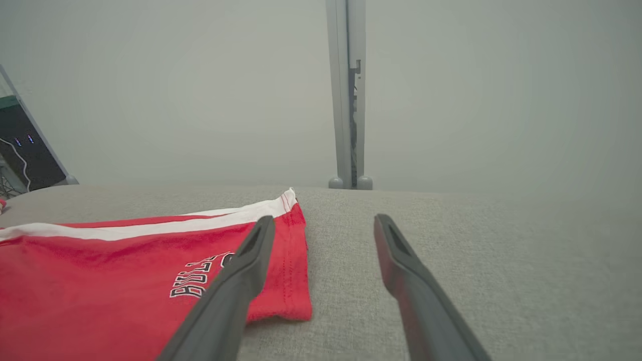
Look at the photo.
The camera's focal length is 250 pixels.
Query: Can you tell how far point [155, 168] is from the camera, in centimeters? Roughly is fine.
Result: ~75 centimeters.
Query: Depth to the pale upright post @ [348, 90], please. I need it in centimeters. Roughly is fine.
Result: ~54 centimeters.
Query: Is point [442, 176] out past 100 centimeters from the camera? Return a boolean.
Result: False
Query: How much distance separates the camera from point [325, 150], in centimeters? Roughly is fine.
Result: ~61 centimeters.
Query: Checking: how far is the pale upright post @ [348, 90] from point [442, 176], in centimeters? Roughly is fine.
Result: ~29 centimeters.
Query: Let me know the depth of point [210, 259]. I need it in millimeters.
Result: ~211 millimeters.
